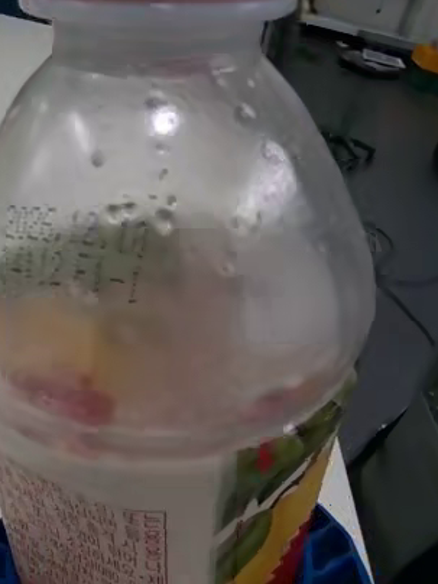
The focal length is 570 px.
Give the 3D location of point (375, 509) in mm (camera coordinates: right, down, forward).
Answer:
(126, 176, 456)

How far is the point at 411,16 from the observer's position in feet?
16.194

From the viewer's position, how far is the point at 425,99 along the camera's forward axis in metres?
4.270

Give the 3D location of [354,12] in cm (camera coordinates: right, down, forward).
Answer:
(109.3, -226.9, 497.4)

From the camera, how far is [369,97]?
401.7 centimetres

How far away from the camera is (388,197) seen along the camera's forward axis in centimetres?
270.9

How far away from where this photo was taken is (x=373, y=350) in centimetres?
173.8

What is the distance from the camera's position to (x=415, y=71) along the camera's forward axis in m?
4.572

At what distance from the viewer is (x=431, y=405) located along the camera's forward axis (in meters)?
0.426

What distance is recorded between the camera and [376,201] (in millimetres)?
2656

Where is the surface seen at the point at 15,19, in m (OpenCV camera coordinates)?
(-0.277, -0.368, 0.780)

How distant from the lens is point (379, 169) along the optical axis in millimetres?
2984

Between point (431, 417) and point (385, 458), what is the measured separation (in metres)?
0.070

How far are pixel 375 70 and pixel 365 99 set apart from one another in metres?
0.655
